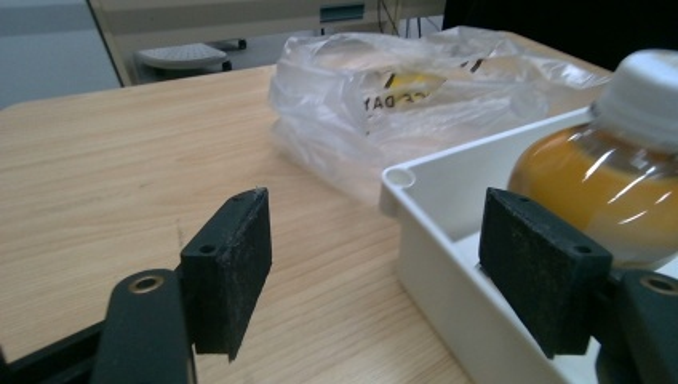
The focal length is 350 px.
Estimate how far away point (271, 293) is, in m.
0.23
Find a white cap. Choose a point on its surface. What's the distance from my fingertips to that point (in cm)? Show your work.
Where the fingertips would meet: pixel (368, 215), depth ≈ 11.4 cm
White cap: pixel (637, 103), depth ≈ 10.0 cm
Forward = object depth - fingertip depth = 10.0 - 11.4 = -1.4 cm
Right of the fingertips ≈ 7.7 cm
Down from the fingertips ≈ -3.3 cm
Distance = sqrt(forward^2 + right^2 + down^2) = sqrt((-1.4)^2 + 7.7^2 + (-3.3)^2) = 8.5 cm
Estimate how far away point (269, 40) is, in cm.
221.6
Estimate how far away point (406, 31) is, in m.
1.77
